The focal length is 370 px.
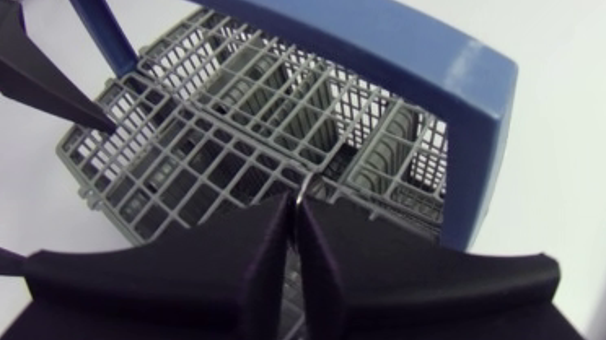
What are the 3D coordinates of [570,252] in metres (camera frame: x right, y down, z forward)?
(0.197, 0.071, 0.219)

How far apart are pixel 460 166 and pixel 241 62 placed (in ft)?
0.512

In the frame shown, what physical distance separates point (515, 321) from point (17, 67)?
0.189 metres

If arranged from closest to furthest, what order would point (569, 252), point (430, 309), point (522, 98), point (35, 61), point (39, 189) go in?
point (430, 309)
point (35, 61)
point (569, 252)
point (522, 98)
point (39, 189)

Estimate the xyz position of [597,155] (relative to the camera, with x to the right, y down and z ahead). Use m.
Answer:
(0.253, 0.001, 0.247)

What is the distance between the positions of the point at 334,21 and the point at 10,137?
53.2cm

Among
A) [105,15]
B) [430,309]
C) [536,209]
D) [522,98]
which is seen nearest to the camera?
[430,309]

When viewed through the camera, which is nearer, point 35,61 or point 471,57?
point 471,57

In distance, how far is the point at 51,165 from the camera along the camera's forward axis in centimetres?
35.8

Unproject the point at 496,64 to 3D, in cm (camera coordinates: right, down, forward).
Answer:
(3.6, -1.8, 6.1)

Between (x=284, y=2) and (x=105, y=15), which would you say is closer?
(x=284, y=2)

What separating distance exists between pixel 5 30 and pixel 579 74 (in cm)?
45.2

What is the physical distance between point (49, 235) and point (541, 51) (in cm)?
53.6

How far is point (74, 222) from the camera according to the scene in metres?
0.312

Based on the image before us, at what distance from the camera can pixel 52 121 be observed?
39.5 centimetres

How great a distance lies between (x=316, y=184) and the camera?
0.141 meters

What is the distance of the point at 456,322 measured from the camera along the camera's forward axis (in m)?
0.046

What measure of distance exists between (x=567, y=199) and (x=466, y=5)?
24.8 cm

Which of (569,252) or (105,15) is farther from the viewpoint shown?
(569,252)

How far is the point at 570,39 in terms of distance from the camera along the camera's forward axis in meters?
0.310

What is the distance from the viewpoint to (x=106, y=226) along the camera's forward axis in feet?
0.999

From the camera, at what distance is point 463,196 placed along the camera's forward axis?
0.082 m

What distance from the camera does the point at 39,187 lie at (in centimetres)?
34.3
